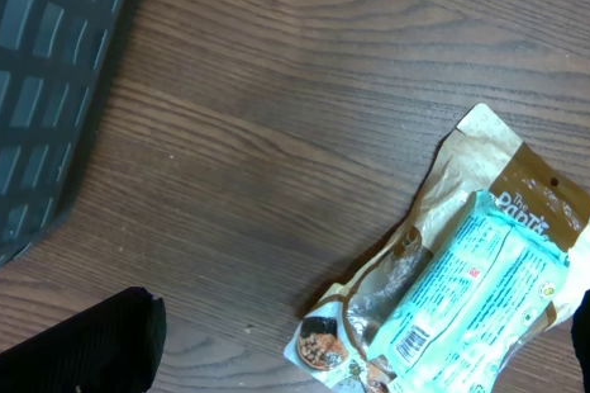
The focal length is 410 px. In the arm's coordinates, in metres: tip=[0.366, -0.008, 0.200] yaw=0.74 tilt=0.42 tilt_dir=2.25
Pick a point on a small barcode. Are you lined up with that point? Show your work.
Small barcode: pixel (410, 345)
Spot straight below the gripper: (345, 202)
Offset right in the picture ≈ 0.042 m
Offset up in the picture ≈ -0.083 m
Picture right, in the arm's axes = (cos(yaw), sin(yaw)) = (cos(0.74), sin(0.74)) = (0.738, 0.674)
Picture up, in the arm's axes = (-sin(yaw), cos(yaw)) = (-0.674, 0.738)
Move = offset right · picture right + offset up · picture up = 0.042 · (0.738, 0.674) + (-0.083) · (-0.674, 0.738) = (0.087, -0.033) m
Target = tip + move = (0.366, -0.008) + (0.087, -0.033) = (0.453, -0.041) m
Length of the move = √(0.087² + (-0.033)²) = 0.093 m
Lined up (within 0.02 m)? 0.093 ≥ 0.02, so no
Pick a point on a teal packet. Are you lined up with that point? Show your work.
Teal packet: pixel (484, 290)
Spot straight below the gripper: (345, 202)
Offset right in the picture ≈ 0.086 m
Offset up in the picture ≈ -0.047 m
Picture right, in the arm's axes = (cos(yaw), sin(yaw)) = (cos(0.74), sin(0.74)) = (0.738, 0.674)
Picture up, in the arm's axes = (-sin(yaw), cos(yaw)) = (-0.674, 0.738)
Move = offset right · picture right + offset up · picture up = 0.086 · (0.738, 0.674) + (-0.047) · (-0.674, 0.738) = (0.095, 0.023) m
Target = tip + move = (0.366, -0.008) + (0.095, 0.023) = (0.461, 0.015) m
Length of the move = √(0.095² + 0.023²) = 0.098 m
Lined up (within 0.02 m)? 0.098 ≥ 0.02, so no
